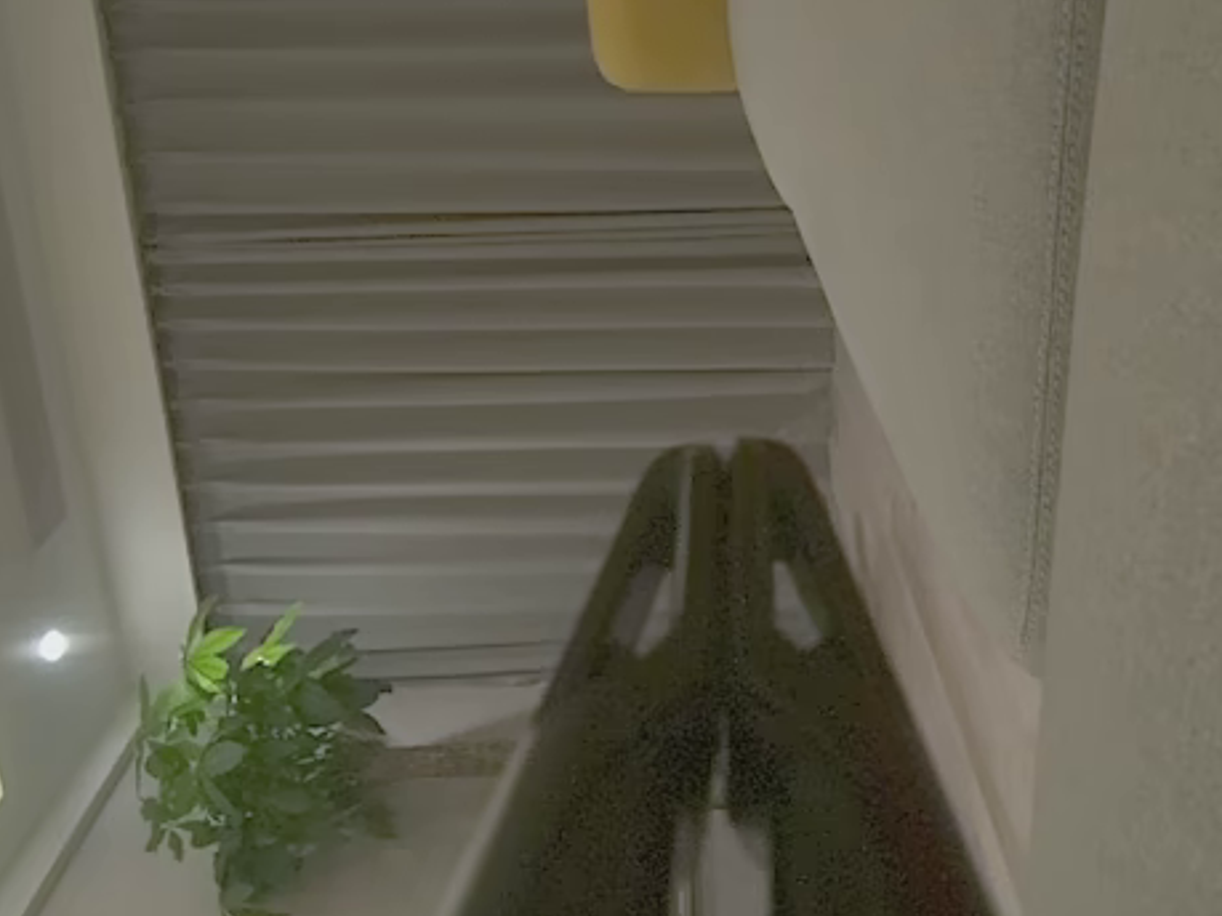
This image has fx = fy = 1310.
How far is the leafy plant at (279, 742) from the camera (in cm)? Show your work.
Real size ~ 72.1 cm
Opposite edges: (155, 842), (361, 677)
Size in pixels = sqrt((361 - 155)**2 + (842 - 677)**2) = 264 px
Distance from the camera = focal length * real size / size in pixels = 1310 * 72.1 / 264 = 357.8 cm
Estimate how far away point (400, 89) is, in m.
3.522
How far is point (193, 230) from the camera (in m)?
3.654
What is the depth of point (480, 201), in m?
3.638
